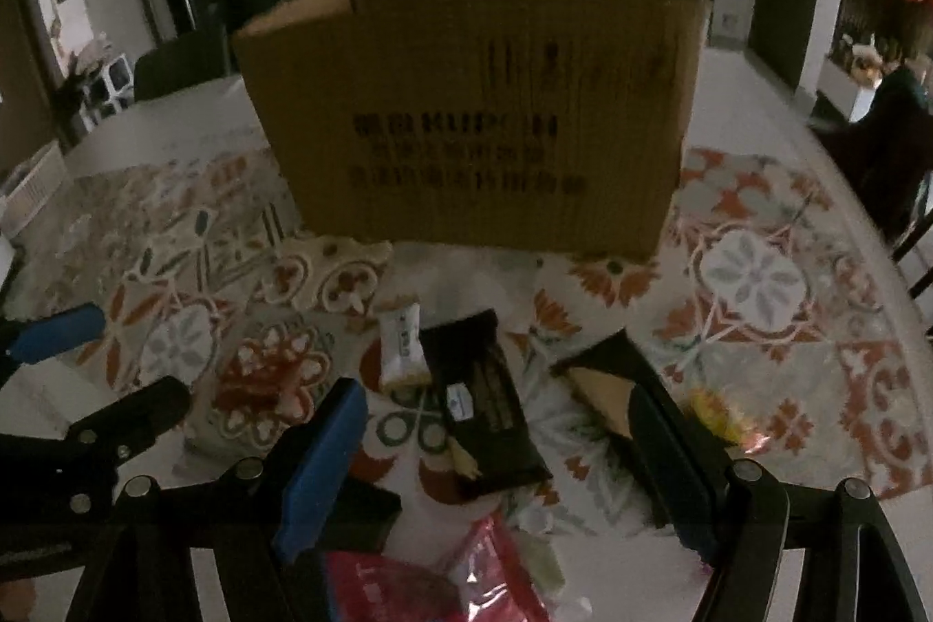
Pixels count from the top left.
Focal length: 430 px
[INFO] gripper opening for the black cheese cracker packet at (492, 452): 1.3 inches
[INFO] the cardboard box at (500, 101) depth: 6.9 inches
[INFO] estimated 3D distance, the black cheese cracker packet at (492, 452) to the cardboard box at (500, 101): 5.9 inches
